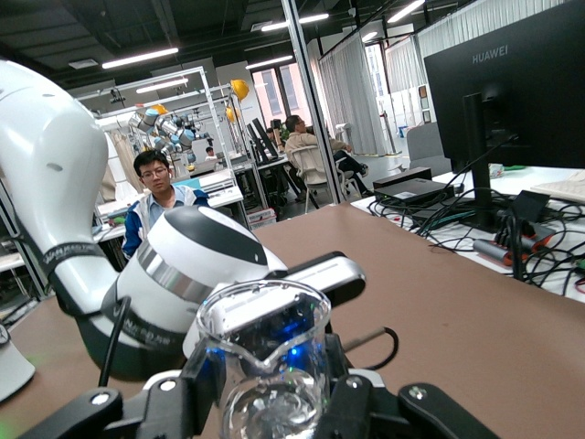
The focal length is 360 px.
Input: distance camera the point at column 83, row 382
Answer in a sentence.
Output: The point at column 83, row 382 lies at roughly 678 mm from the camera.
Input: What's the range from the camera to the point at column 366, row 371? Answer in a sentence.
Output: In camera coordinates, the point at column 366, row 371 has a depth of 149 mm.
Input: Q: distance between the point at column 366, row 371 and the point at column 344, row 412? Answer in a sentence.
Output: The distance from the point at column 366, row 371 to the point at column 344, row 412 is 59 mm.
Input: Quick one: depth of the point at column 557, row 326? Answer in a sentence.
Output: The point at column 557, row 326 lies at roughly 494 mm from the camera.
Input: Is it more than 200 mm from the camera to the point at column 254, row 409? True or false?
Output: false
